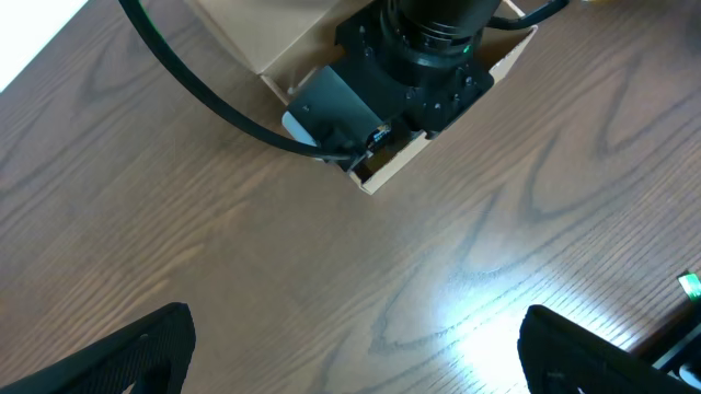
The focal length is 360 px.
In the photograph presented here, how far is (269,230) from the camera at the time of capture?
405 mm

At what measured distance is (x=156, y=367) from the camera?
0.08 meters

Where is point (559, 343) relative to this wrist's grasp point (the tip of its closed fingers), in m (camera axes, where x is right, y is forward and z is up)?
(0.046, -0.019, 0.002)

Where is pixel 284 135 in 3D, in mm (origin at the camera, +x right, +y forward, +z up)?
(-79, 410, 72)

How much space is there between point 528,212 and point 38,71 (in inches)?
24.89

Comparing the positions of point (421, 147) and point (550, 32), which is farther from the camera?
point (550, 32)

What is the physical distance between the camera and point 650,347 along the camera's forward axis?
0.34 metres

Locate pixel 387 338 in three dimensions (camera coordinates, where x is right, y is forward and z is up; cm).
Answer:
(3.7, 37.8, -15.1)

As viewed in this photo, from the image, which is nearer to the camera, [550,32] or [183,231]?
[550,32]

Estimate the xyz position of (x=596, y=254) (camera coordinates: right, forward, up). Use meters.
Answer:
(0.244, 0.353, -0.057)

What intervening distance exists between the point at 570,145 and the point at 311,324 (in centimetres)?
33.3

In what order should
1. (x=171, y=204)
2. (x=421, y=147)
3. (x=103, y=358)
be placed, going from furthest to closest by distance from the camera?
(x=171, y=204)
(x=421, y=147)
(x=103, y=358)

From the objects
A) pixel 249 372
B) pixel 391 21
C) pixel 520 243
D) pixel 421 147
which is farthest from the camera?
pixel 249 372

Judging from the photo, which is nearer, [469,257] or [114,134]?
[469,257]

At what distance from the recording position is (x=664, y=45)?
14.06 inches

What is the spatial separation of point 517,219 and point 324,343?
244 millimetres

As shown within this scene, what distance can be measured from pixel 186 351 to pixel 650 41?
48.1 cm

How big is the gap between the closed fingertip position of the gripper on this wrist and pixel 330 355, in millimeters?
322

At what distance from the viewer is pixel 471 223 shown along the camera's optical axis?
373 millimetres

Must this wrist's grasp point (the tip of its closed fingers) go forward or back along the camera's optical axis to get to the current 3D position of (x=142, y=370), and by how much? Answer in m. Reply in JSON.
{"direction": "back", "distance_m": 0.021}

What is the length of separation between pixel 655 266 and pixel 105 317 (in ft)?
1.99

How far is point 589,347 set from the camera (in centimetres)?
6.9

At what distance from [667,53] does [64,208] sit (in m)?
0.71

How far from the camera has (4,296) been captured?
44.9cm

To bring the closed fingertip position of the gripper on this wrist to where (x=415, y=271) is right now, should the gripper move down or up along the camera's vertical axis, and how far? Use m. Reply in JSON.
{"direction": "down", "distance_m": 0.046}

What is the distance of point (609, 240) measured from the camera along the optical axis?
0.35m

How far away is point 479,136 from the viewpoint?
1.240ft
